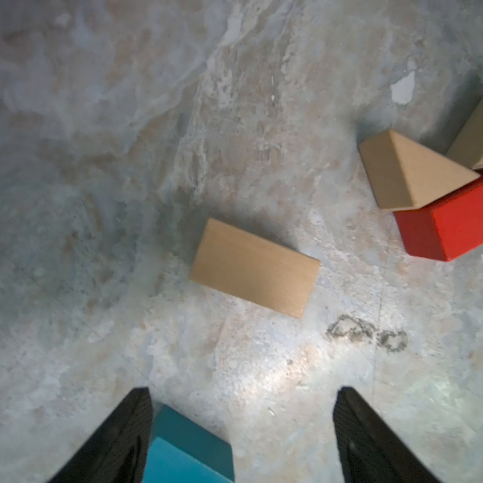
How long is a straight line from the fingertips to the tan bar?

About 5.3 centimetres.

How much lateral travel brings the tool tip in line with the small teal block at 189,447?

2.7 centimetres to the left.

How far must the end effector travel sideways and vertically to aim directly at the tan wedges?

8.4 centimetres to the right, 5.6 centimetres up.

How much up-down offset separates the small teal block at 189,447 from the TCP's approach line in the tool frame?

6.6 centimetres down.

Before grasping the red block at 469,213, what lateral and vertical alignment move is needed?

12.1 centimetres to the right, 3.8 centimetres up.

How far does the hand need to go straight ahead to be even with the red block at 469,213?

About 7.3 centimetres.

find the forward offset of the tan wedges from the fingertips along the gripper's pointing direction

About 7.5 centimetres.

